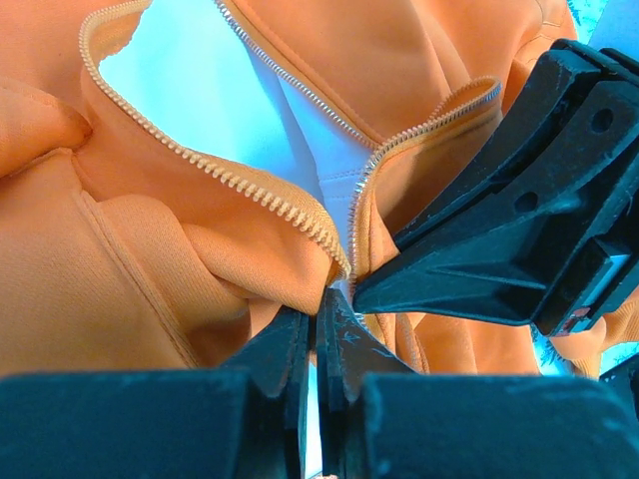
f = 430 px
distance to pixel (296, 95) minus distance to pixel (475, 216):
7.7 centimeters
est. distance pixel (542, 234) to pixel (406, 239):
5.2 centimeters
range offset pixel (227, 50) behind the zipper teeth at (231, 180):
11.3 centimeters
camera depth of pixel (406, 239):
17.7 centimeters
depth of pixel (542, 234):
16.4 centimeters
farther object (pixel (617, 370) | pixel (67, 69)):
pixel (617, 370)
